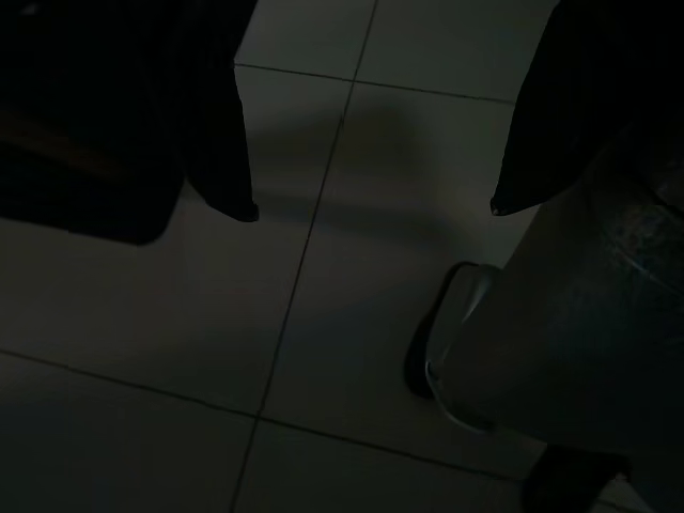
How far off is the surface at x=293, y=376 from whoever took this picture? Give it in centimetres. Just the number. Answer: 58.2
distance camera the surface at x=277, y=308
Give it in centimetres. Just the number. Answer: 61.5
Is the surface at x=268, y=313 in excess of 80 cm from the lens? Yes or no? Answer: No
I'm checking: the surface at x=329, y=144 further than 30 cm from the camera? Yes or no? Answer: Yes
For the surface at x=226, y=483 and the surface at x=326, y=217, whose distance to the camera is larger? Answer: surface at x=326, y=217
depth of the surface at x=74, y=364
Give it in centimetres. Just the number. Answer: 60.9
I want to know how far the surface at x=226, y=483 is from the surface at x=268, y=313. Give it in centimetres. Just the number. Answer: 22.8
How far apart, point to point, are the surface at x=326, y=217 and the surface at x=277, y=308? Give it in centimetres. Just the number. Answer: 15.7
